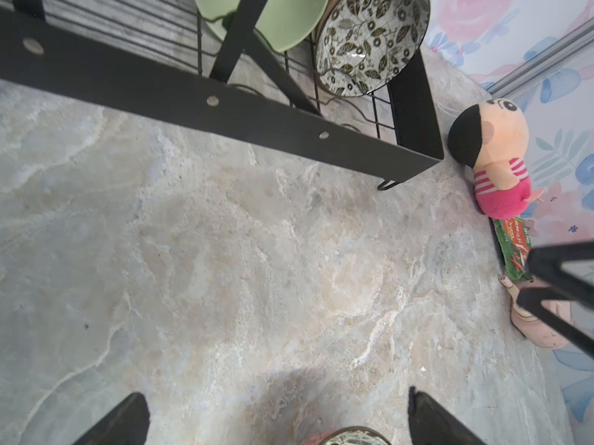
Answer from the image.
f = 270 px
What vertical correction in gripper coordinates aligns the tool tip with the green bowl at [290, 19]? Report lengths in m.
up 0.153

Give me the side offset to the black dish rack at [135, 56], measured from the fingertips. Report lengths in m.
left 0.081

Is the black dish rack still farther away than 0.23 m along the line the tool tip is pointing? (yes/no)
No

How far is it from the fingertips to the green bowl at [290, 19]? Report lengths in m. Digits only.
0.302

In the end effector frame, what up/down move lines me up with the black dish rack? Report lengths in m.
up 0.109

